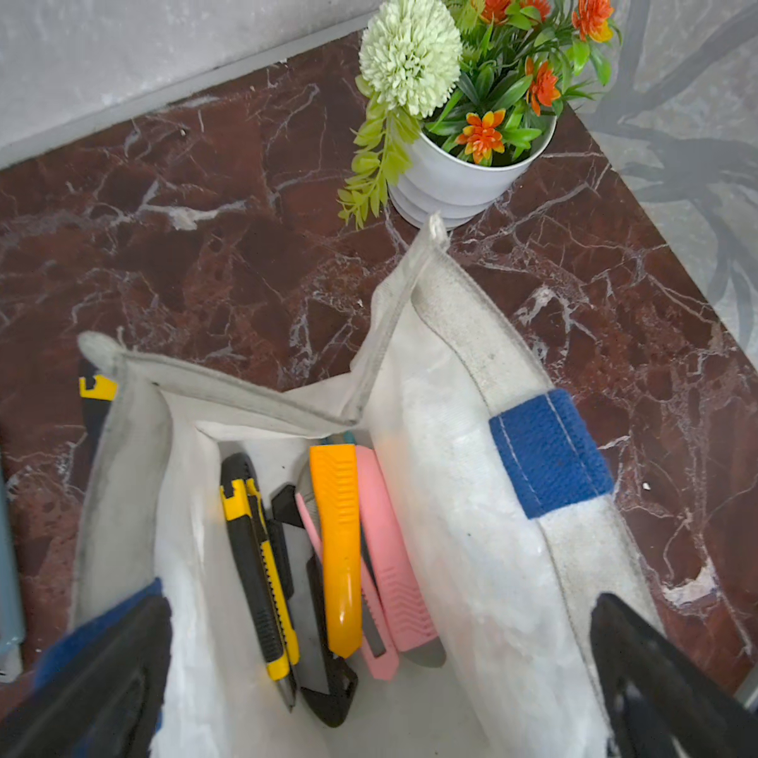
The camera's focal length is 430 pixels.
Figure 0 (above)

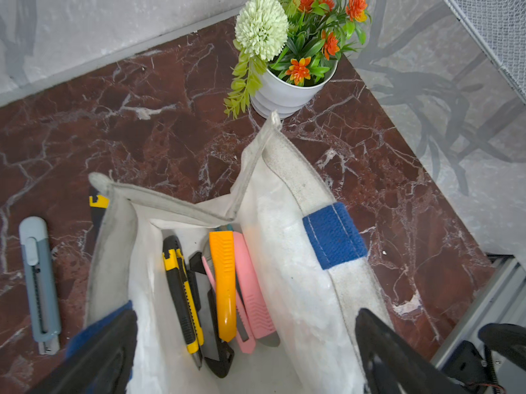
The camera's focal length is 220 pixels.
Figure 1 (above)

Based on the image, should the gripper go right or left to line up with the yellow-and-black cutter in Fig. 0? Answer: left
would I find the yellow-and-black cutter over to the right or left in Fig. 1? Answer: left
